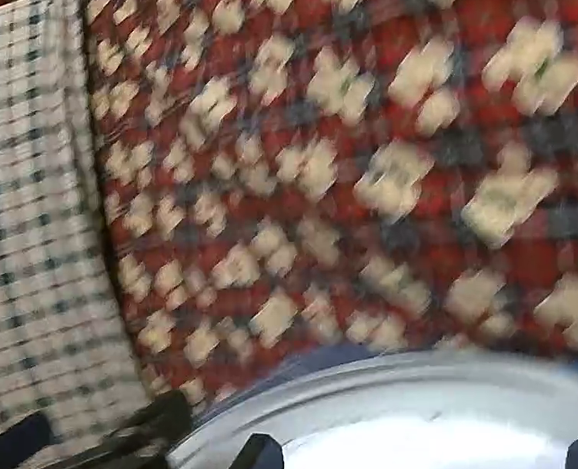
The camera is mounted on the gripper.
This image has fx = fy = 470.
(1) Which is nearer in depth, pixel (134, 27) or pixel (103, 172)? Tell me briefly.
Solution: Pixel (134, 27) is nearer the lens.
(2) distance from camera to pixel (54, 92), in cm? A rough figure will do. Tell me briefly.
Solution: Depth: 84 cm.
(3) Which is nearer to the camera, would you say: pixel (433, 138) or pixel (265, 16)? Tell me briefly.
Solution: Pixel (433, 138), by the look of it.
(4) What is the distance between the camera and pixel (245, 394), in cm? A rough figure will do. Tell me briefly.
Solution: Approximately 49 cm.
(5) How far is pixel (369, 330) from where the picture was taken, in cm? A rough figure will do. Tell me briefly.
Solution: 54 cm or so.
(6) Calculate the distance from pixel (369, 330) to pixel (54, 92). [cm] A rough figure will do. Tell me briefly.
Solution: Straight line: 77 cm.
